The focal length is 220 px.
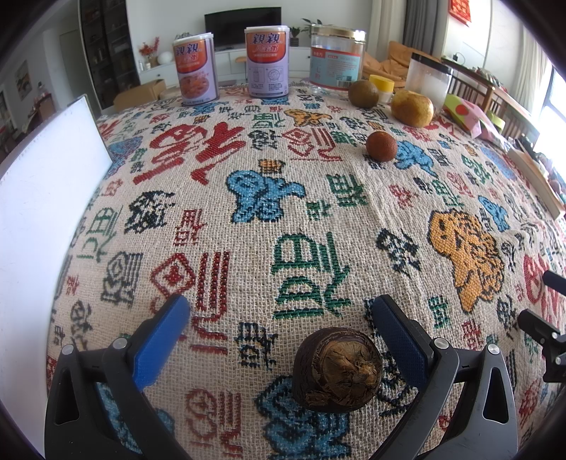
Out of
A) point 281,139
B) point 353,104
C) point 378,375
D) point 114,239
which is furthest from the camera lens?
point 353,104

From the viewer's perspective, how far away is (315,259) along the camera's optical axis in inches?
4.94

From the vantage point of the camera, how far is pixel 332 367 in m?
0.069

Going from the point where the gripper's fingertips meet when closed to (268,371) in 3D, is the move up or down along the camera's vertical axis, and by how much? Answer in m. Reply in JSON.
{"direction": "down", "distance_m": 0.030}

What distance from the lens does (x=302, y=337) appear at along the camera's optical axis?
0.099 metres

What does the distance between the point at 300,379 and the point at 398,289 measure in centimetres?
7.6

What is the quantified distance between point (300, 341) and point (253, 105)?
28.6 centimetres

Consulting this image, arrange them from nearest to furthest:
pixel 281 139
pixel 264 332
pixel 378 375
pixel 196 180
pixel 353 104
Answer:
1. pixel 378 375
2. pixel 264 332
3. pixel 196 180
4. pixel 281 139
5. pixel 353 104

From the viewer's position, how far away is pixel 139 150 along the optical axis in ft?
0.677

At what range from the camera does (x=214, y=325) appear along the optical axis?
0.102 meters

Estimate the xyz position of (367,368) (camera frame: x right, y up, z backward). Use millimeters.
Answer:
(32, -50, -65)

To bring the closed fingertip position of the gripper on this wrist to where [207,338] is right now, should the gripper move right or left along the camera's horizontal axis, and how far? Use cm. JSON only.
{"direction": "left", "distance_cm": 3.6}

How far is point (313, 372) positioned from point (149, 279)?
10.6 cm

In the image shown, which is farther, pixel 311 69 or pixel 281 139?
pixel 311 69

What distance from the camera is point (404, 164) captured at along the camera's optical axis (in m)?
0.185

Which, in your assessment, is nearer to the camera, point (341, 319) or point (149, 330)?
point (149, 330)

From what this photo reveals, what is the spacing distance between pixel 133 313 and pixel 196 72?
1.035 feet

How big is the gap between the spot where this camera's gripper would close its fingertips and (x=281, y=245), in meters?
0.028

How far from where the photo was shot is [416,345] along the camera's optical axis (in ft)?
0.206

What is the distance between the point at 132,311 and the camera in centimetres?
10.3

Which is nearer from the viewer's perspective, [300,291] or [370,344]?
[370,344]

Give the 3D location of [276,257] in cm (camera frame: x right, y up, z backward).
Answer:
(-0.2, -1.4, -12.6)

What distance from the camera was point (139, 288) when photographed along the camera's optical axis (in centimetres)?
11.2

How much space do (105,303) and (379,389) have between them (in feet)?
0.548

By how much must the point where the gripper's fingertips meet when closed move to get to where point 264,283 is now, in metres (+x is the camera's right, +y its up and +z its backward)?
(-0.008, 0.008, 0.014)

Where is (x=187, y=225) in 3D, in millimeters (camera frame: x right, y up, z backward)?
(-63, 5, -141)

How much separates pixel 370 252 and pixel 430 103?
0.878 feet
